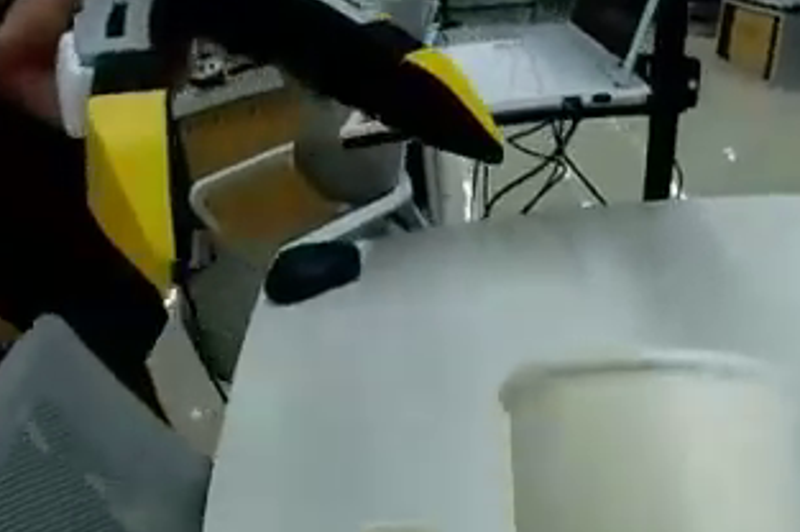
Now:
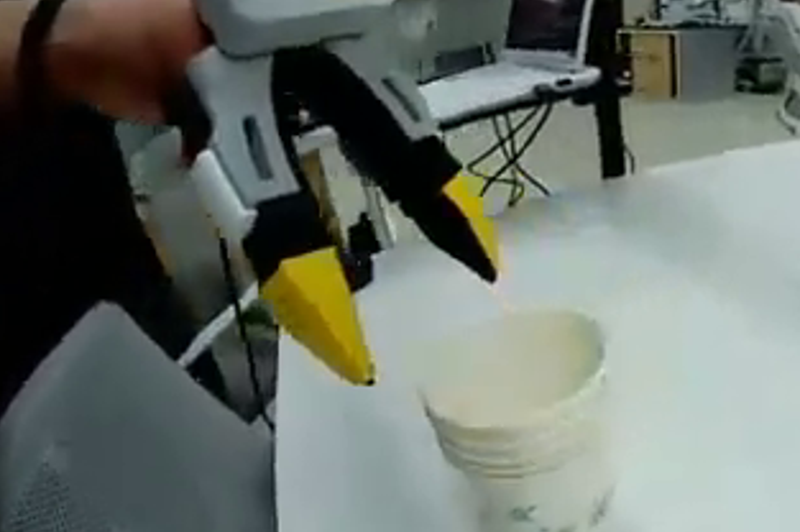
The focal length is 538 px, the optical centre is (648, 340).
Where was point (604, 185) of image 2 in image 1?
[642, 207]
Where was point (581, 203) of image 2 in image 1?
[601, 231]
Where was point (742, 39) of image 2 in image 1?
out of view
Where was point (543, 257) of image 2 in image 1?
[536, 299]
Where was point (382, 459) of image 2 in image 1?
out of view
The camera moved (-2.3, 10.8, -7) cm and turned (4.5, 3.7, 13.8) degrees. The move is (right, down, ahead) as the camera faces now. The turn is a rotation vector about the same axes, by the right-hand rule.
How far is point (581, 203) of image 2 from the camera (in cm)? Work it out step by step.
Match in image 1: (601, 231)
Lens distortion: small
Corrected for the turn = (601, 231) rotated by (-4.5, -3.7, -13.8) degrees = (547, 292)
Disparity in y = 292 − 203 = 89 px
Pixels from centre = 292 − 340 = -48 px
Depth = (focal length × move down − pixels from centre × move ahead) / disparity = (538 × 10.8 − (-48) × (-7)) / 89 = (5810.4 − 336) / 89 = 5474.4 / 89 = 61.5 cm
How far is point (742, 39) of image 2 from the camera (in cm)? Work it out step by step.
Match in image 1: out of view, so can't triangulate
Estimated depth ≈ 456.6 cm
